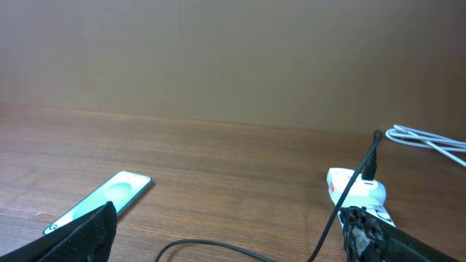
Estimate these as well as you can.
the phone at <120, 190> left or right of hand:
Left.
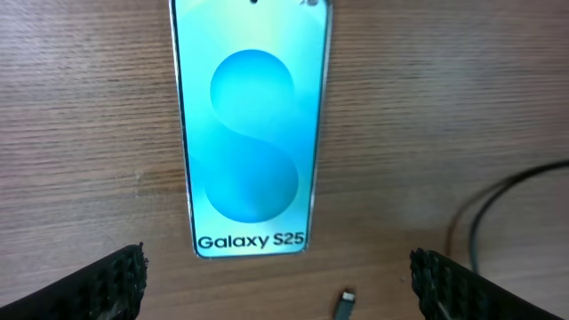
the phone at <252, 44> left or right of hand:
Left.
